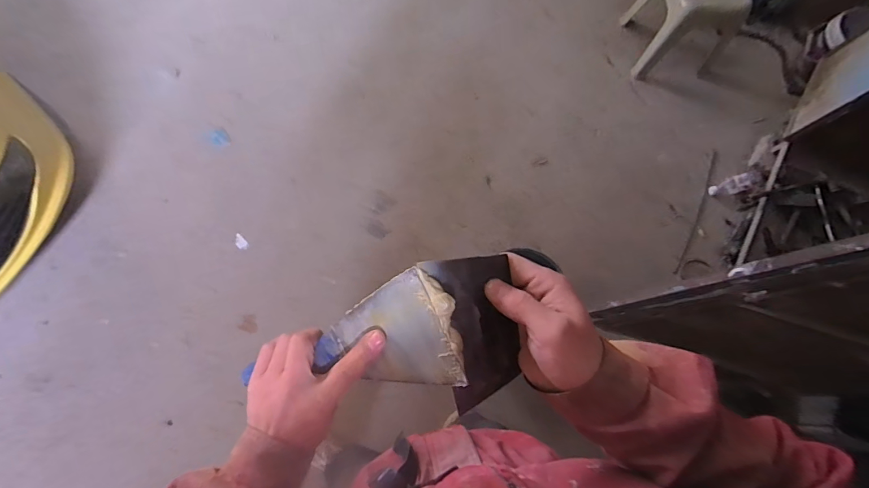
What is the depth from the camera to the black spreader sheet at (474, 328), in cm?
31.9
